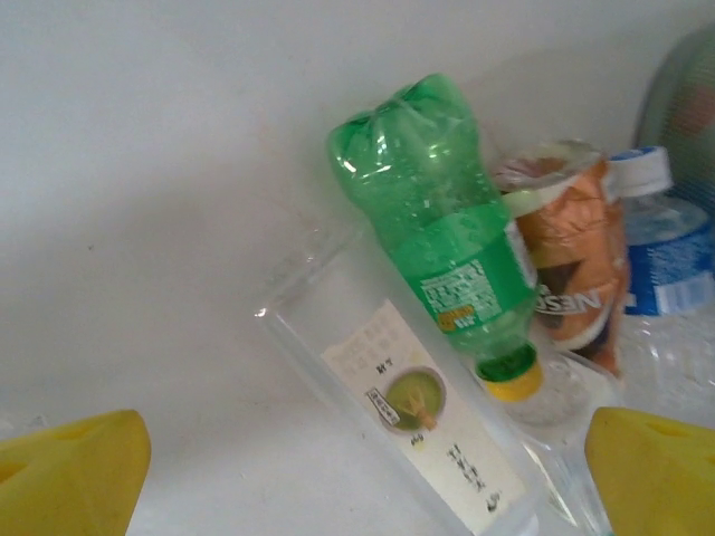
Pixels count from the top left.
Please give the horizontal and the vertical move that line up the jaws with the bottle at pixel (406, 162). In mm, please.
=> right by 16, up by 36
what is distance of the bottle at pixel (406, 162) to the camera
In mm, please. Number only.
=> 166
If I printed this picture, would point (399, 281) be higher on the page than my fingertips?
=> yes
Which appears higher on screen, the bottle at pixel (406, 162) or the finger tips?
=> the bottle at pixel (406, 162)
